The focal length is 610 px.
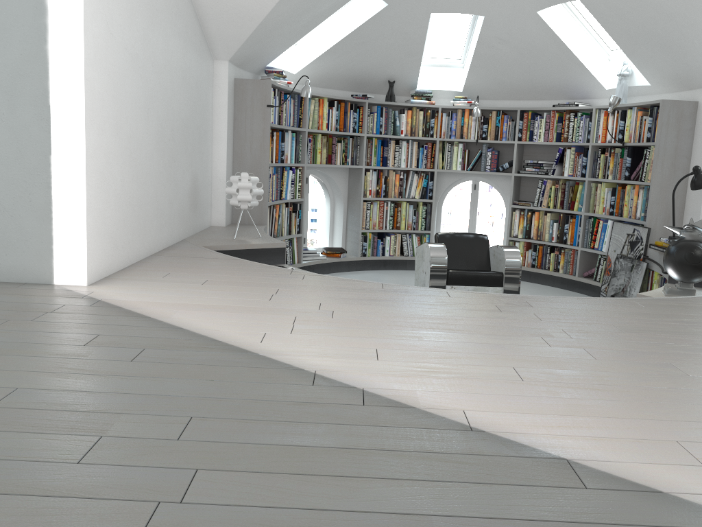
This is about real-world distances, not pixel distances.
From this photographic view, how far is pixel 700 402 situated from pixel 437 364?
818 millimetres

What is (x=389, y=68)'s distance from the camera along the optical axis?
715cm

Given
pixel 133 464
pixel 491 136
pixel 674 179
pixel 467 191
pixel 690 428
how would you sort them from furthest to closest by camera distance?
pixel 467 191
pixel 491 136
pixel 674 179
pixel 690 428
pixel 133 464

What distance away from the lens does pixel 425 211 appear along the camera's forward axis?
25.0ft

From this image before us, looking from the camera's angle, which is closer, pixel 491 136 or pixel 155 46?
pixel 155 46

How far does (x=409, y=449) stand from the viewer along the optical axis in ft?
4.85

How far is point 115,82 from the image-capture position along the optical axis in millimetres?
3230

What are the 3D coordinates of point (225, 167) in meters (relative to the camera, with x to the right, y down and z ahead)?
(-1.13, -0.71, 5.51)

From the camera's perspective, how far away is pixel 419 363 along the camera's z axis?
2108mm

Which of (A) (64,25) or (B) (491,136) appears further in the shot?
(B) (491,136)

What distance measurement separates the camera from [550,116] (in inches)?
276

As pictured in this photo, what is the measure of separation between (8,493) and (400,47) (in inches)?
251

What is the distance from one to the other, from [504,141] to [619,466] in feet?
20.4

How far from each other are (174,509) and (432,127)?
670cm

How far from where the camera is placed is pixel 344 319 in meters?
2.63

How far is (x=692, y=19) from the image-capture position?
15.5 ft

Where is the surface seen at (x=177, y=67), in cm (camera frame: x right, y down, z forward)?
(-123, -126, 432)

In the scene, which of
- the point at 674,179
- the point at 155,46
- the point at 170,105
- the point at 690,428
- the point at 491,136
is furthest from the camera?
the point at 491,136

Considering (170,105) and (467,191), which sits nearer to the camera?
(170,105)

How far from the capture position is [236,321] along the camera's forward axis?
8.24 feet

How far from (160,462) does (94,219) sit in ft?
6.53

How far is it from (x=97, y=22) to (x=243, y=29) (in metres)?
2.08

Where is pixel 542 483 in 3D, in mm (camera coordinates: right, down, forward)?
(427, 530, 1353)
